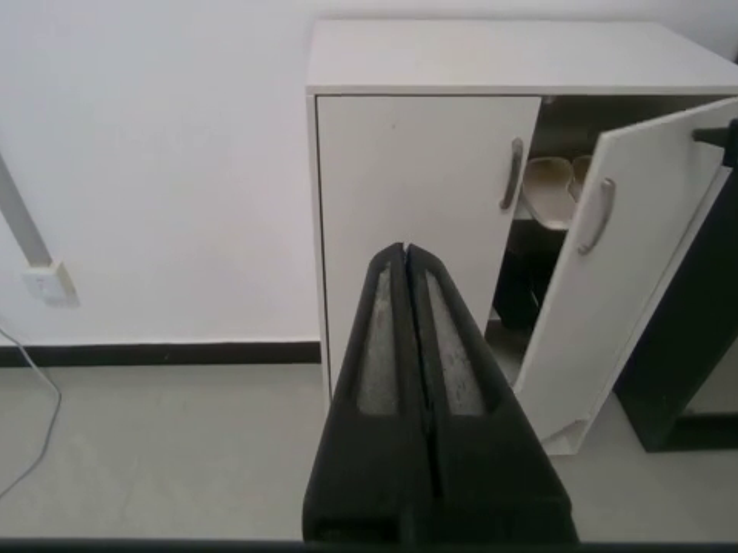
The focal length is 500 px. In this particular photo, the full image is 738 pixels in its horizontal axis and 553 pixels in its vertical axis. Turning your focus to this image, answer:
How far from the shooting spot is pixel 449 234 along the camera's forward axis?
2.260 feet

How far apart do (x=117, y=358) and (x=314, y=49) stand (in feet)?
3.136

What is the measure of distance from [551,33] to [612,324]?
1.479 ft

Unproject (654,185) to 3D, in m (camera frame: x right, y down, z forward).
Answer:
(0.344, -0.110, 0.614)

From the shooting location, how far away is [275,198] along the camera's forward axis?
982 mm

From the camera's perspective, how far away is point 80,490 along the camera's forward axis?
102.7 centimetres

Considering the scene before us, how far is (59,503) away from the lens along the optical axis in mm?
1007

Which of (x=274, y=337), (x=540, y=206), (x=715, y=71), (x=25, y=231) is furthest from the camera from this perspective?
(x=274, y=337)

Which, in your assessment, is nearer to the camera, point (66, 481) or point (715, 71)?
point (715, 71)

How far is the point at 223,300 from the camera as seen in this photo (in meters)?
1.148

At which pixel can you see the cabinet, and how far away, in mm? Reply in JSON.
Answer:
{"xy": [520, 62], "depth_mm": 626}

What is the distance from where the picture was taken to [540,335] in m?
0.713

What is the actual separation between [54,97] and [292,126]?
15.57 inches

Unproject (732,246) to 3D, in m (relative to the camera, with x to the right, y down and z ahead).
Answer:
(0.616, -0.051, 0.860)

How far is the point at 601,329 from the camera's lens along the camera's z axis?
2.596 ft

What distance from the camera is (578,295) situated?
69.3cm

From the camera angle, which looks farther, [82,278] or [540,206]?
[82,278]

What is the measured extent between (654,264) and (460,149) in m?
0.359
